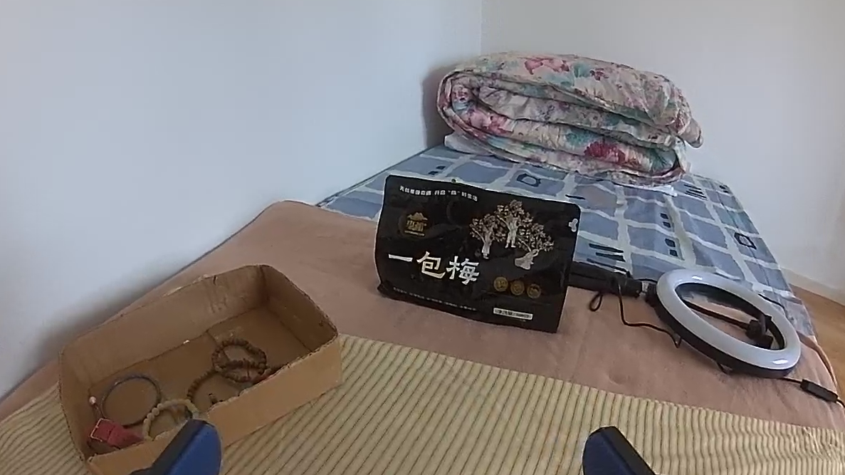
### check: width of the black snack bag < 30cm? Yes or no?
yes

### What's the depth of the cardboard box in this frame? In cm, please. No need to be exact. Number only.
44

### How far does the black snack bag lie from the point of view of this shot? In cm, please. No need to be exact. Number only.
51

